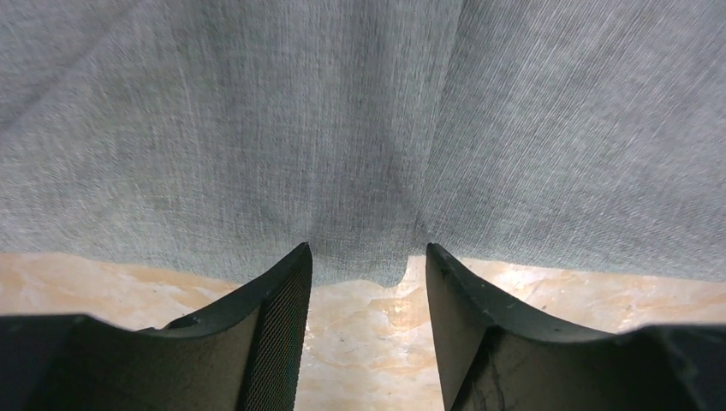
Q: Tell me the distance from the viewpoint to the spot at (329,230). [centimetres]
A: 15.9 cm
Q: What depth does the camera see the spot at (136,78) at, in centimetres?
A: 12.7 cm
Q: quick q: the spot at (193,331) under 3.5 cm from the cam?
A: No
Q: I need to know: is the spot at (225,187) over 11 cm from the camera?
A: Yes
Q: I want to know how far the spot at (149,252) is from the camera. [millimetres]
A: 171 mm
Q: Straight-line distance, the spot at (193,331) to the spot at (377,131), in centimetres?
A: 9.4 cm
